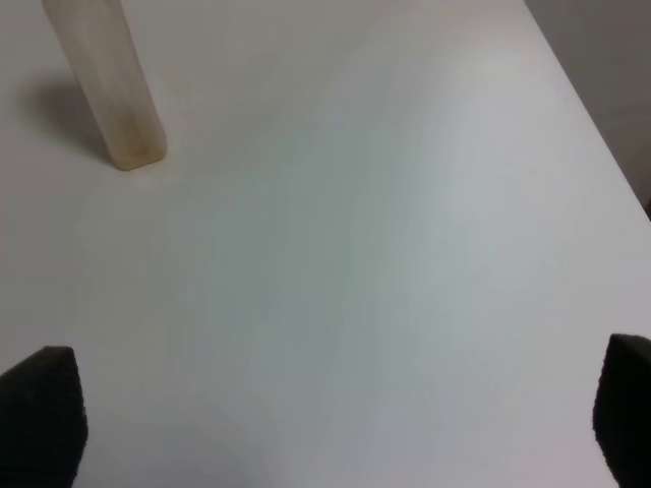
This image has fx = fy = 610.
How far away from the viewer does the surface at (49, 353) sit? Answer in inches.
4.4 inches
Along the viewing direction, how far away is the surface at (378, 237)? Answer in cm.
42.0 centimeters
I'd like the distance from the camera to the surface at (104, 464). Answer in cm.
32.7 centimeters
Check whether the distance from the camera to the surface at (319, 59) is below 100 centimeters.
Yes
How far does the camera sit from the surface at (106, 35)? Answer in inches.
14.7 inches
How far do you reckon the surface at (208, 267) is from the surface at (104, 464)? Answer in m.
0.133 meters
